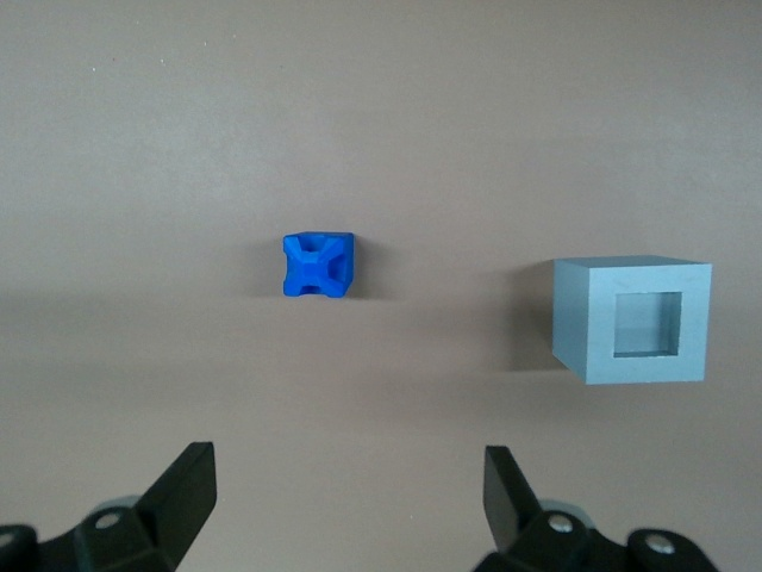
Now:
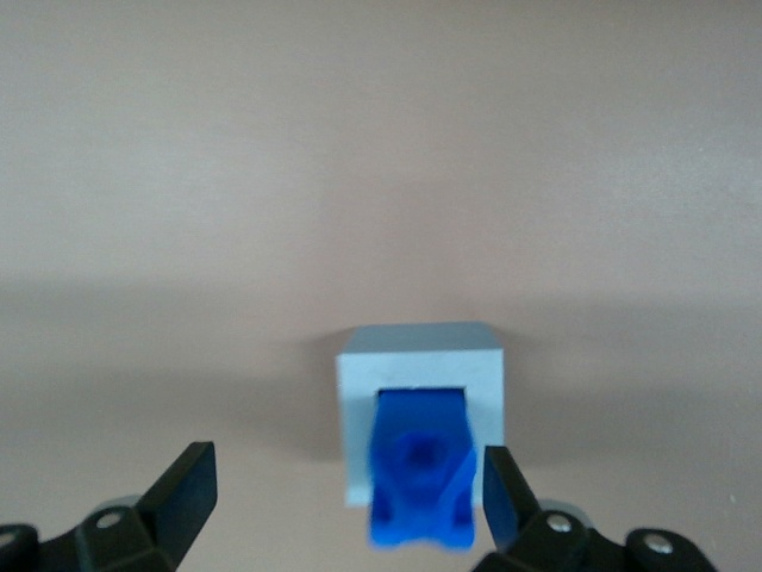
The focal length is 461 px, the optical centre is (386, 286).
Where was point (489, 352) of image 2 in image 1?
[701, 265]
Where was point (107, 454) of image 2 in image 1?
[331, 370]
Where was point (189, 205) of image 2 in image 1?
[417, 156]
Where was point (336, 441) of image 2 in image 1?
[530, 355]
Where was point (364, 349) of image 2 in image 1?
[599, 266]
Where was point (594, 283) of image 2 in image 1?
[746, 223]
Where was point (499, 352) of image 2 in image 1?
[709, 266]
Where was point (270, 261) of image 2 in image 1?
[484, 204]
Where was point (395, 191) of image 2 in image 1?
[591, 147]
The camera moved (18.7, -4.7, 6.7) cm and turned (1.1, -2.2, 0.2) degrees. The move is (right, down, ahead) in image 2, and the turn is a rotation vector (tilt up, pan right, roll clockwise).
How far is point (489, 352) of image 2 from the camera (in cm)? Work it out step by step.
Same point in image 1: (701, 265)
Lens distortion: small
With the camera's turn undone = (701, 265) rotated by (-1.1, 2.2, -0.2) degrees = (727, 272)
Parallax in x = 727 - 489 = 238 px
Pixels from centre = 727 - 386 = 341 px
Depth = (focal length * move right - pixels from centre * move ahead) / parallax = (461 * 18.7 - 341 * 6.7) / 238 = (8620.7 - 2284.7) / 238 = 6336 / 238 = 26.6 cm
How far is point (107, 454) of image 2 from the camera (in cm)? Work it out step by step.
Same point in image 1: (331, 370)
Lens distortion: small
With the camera's turn undone = (331, 370) rotated by (-1.1, 2.2, -0.2) degrees = (349, 379)
Parallax in x = 349 - 107 = 242 px
Pixels from centre = 349 - 386 = -37 px
Depth = (focal length * move right - pixels from centre * move ahead) / parallax = (461 * 18.7 - (-37) * 6.7) / 242 = (8620.7 - (-247.9)) / 242 = 8868.6 / 242 = 36.6 cm
